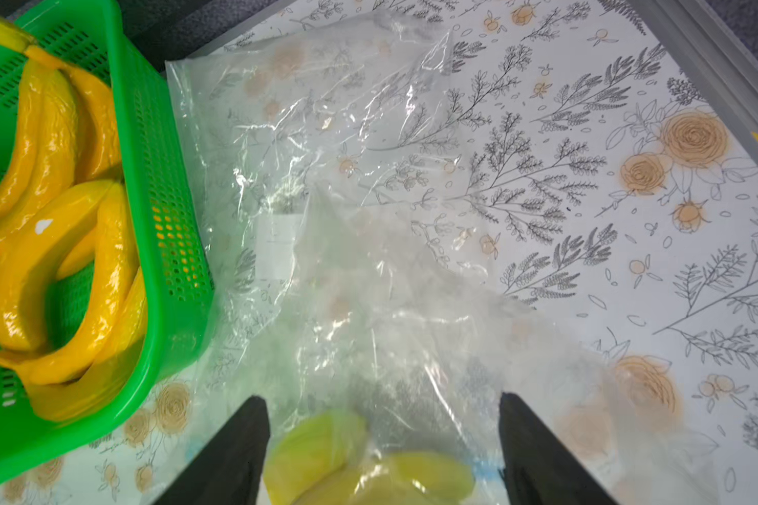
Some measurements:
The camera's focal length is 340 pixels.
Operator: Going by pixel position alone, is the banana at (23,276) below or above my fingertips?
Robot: Above
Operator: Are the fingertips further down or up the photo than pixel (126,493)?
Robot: Up
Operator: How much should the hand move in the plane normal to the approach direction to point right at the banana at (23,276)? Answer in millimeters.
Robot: 321 mm left and 93 mm down
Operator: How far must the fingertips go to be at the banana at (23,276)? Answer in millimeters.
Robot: About 384 mm
